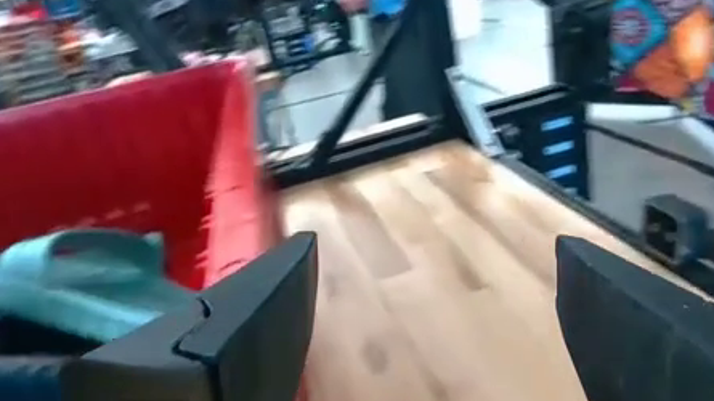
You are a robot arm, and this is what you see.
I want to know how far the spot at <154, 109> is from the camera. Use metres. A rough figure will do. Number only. 0.58
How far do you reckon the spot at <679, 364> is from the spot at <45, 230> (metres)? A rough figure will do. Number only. 0.65
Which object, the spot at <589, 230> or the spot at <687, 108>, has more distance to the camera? spot at <687, 108>
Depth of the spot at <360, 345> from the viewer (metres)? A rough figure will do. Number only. 0.42
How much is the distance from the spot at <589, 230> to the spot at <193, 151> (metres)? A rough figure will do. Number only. 0.43
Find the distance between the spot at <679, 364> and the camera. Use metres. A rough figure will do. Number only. 0.06
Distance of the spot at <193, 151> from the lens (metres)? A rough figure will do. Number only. 0.60
